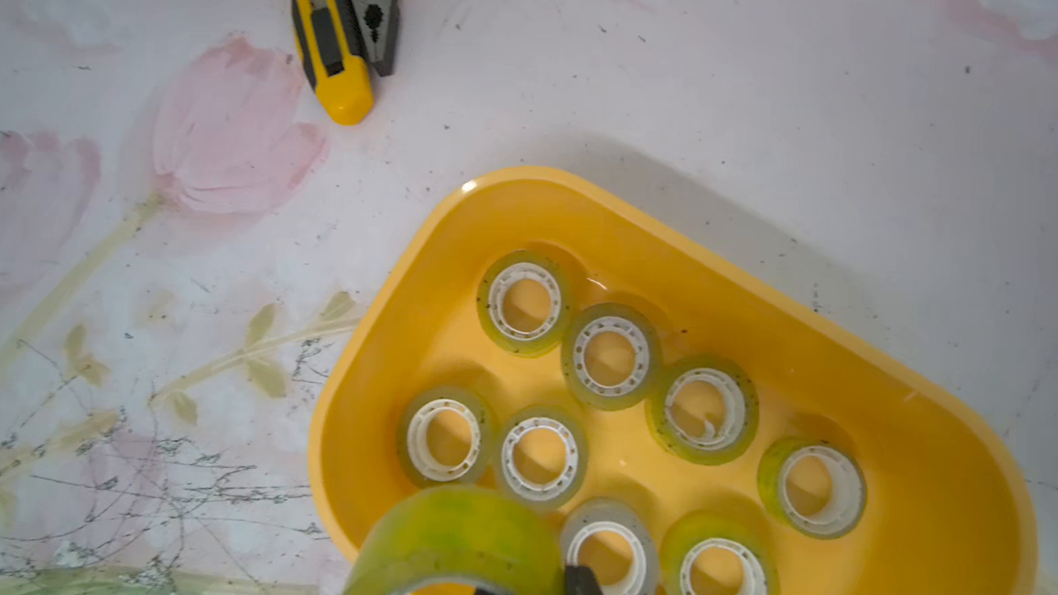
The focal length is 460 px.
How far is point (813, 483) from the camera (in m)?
0.220
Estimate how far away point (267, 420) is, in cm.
25.0
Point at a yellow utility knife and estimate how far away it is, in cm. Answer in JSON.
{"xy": [327, 31], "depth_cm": 25.5}
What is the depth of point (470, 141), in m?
0.262
